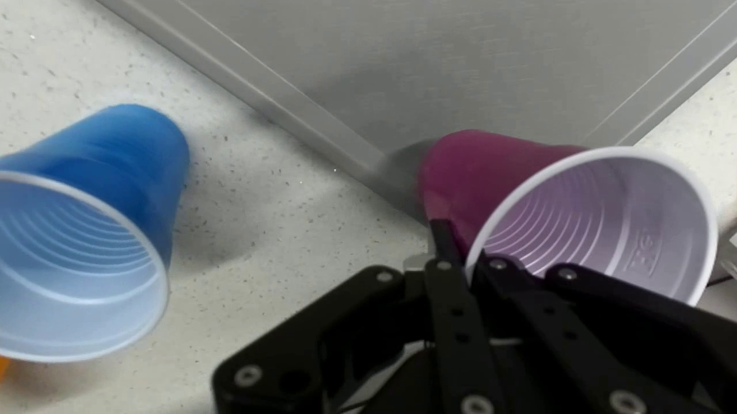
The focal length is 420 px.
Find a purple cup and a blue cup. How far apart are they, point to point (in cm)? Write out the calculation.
Purple cup: at (563, 212), depth: about 19.8 cm
Blue cup: at (87, 229), depth: about 22.6 cm
Offset in the image plane: about 24.4 cm
Depth offset = 22.6 - 19.8 = 2.8 cm
Total distance = sqrt(offset in the image plane^2 + depth offset^2) = sqrt(24.4^2 + 2.8^2) = 24.6 cm
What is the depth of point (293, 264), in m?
0.316
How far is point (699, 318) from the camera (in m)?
0.100
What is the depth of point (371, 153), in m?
0.271
